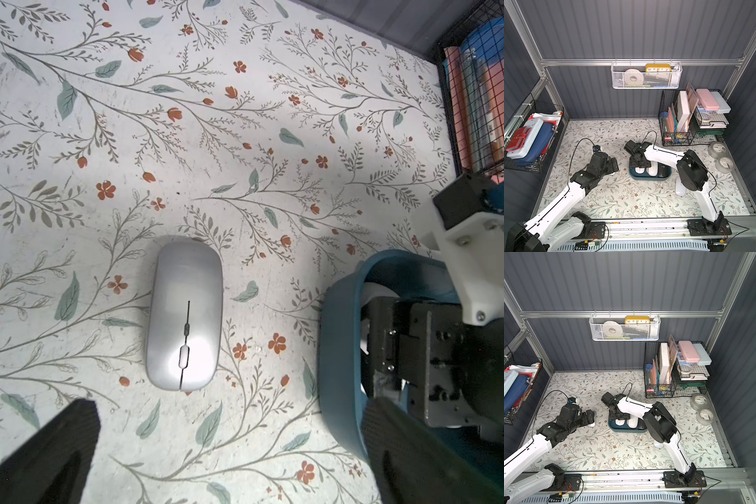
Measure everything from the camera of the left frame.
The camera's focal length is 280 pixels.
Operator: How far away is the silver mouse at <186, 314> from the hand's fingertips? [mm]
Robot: Approximately 121mm
